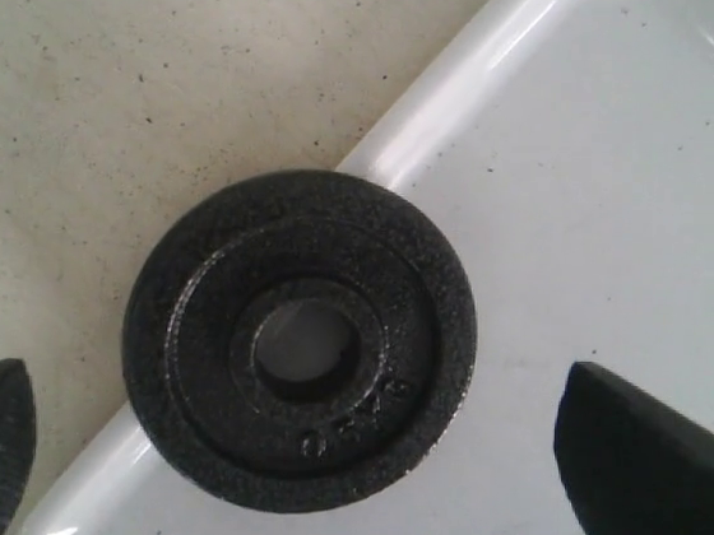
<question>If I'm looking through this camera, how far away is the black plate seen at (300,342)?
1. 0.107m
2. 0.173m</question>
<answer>2</answer>
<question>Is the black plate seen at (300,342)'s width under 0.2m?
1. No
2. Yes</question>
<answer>2</answer>
